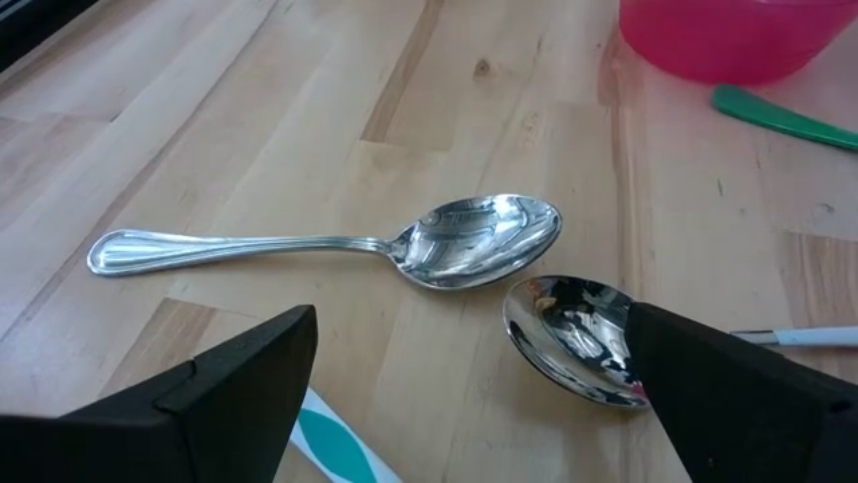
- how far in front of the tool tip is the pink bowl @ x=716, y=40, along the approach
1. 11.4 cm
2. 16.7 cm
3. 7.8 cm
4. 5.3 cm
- 1
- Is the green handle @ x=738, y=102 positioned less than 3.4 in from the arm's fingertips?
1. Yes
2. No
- 2
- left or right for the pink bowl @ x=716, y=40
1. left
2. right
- 2
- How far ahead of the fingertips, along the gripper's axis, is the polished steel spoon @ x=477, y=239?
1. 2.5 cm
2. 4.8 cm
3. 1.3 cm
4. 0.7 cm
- 2
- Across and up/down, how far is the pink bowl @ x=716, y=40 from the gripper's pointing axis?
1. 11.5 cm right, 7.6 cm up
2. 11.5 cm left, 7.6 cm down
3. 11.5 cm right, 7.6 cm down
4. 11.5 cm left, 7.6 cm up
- 1
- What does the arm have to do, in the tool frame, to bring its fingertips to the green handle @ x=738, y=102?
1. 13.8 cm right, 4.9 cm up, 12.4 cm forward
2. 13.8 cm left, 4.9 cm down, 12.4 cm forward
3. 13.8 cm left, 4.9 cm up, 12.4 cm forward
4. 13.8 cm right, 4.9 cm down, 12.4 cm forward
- 1
